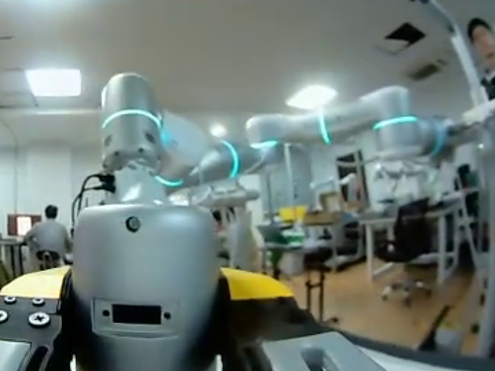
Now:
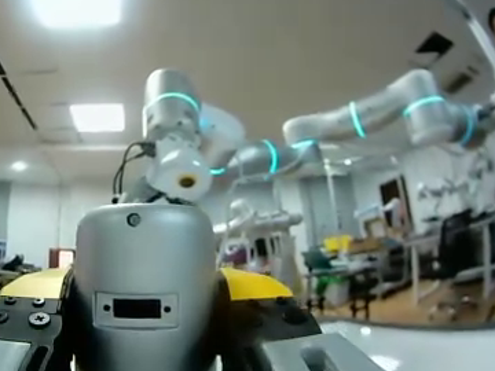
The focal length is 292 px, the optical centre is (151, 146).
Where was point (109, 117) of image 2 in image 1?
[66, 82]
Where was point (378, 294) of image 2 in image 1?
[333, 267]
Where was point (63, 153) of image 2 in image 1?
[20, 117]
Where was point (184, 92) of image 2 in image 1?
[146, 107]
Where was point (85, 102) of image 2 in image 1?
[43, 68]
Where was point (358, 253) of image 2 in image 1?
[313, 225]
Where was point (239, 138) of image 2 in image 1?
[201, 150]
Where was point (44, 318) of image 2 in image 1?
on the gripper
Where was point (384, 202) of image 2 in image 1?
[340, 176]
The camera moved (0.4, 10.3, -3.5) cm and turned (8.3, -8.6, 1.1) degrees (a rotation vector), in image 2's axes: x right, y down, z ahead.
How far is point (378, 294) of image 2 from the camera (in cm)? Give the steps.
In image 1: (333, 267)
Lens distortion: too large to triangulate
Depth by eye ≈ 266.9 cm
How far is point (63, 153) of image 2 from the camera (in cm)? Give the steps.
In image 1: (20, 117)
Lens distortion: too large to triangulate
Depth by eye ≈ 416.1 cm
